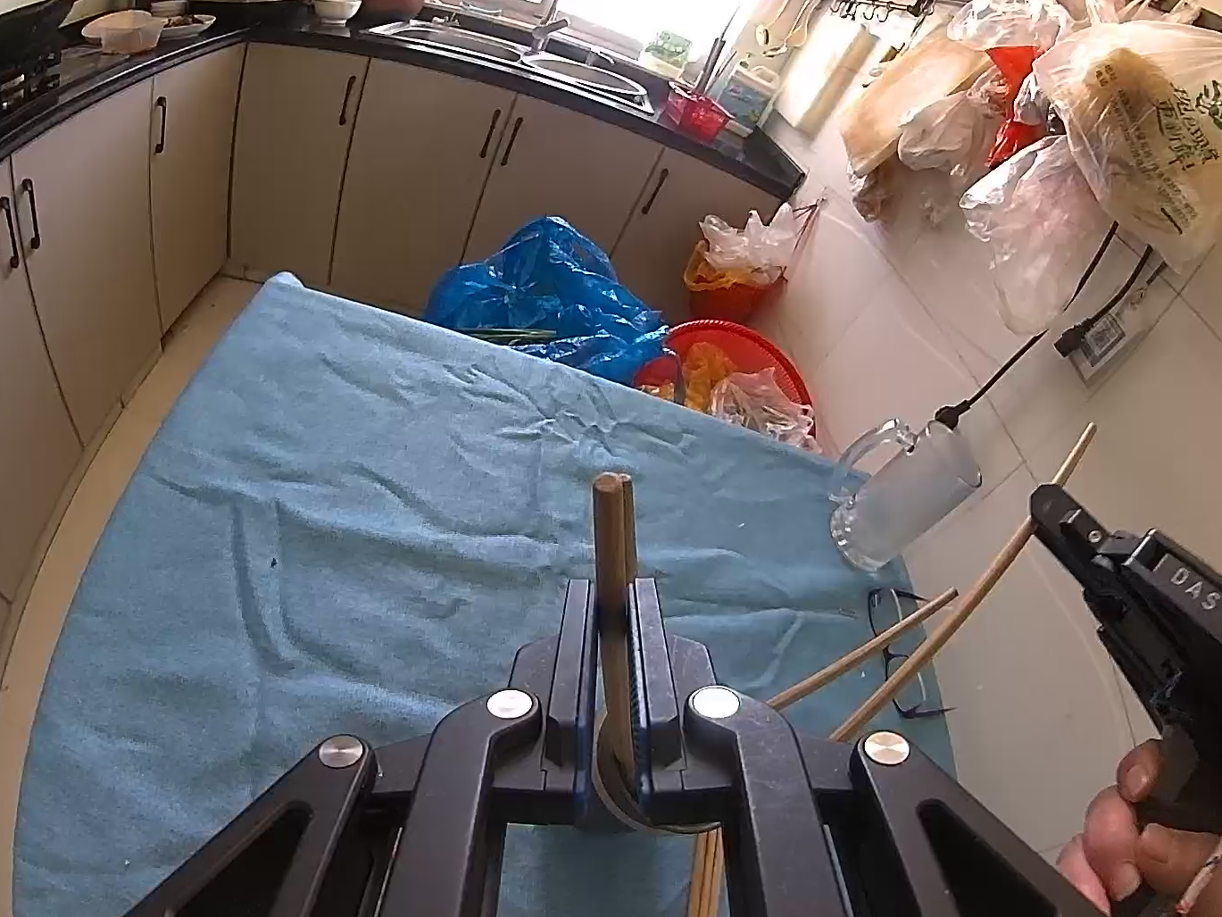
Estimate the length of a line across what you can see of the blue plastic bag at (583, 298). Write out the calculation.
True size: about 28.0 cm
Edge pixels: (473, 263), (664, 324)
Apparent size = sqrt((664 - 473)^2 + (324 - 263)^2) = 201 px
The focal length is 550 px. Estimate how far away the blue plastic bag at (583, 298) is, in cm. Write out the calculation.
Distance = focal length * true size / apparent size = 550 * 28.0 / 201 = 76.6 cm
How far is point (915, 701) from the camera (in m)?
0.416
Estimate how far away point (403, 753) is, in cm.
6.7
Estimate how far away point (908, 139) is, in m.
0.677
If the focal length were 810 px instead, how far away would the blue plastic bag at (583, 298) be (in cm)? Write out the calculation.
Distance = focal length * true size / apparent size = 810 * 28.0 / 201 = 112.8 cm
